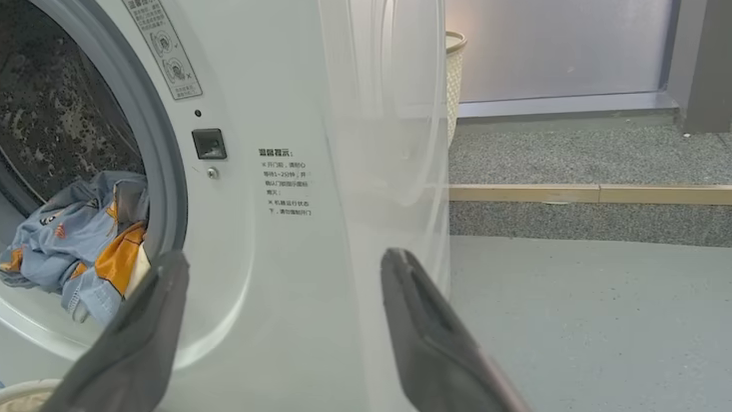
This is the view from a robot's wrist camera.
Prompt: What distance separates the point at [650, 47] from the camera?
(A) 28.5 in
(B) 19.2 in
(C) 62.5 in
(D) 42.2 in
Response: D

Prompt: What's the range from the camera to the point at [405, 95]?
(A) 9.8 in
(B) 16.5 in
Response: B

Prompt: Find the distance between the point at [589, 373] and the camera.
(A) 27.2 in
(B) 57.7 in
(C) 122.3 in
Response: A

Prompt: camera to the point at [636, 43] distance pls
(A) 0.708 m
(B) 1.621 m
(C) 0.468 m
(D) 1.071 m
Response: D

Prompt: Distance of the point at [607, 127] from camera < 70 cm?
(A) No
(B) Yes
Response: A

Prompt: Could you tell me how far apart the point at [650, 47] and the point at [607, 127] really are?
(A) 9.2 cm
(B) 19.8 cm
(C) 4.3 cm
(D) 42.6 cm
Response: B

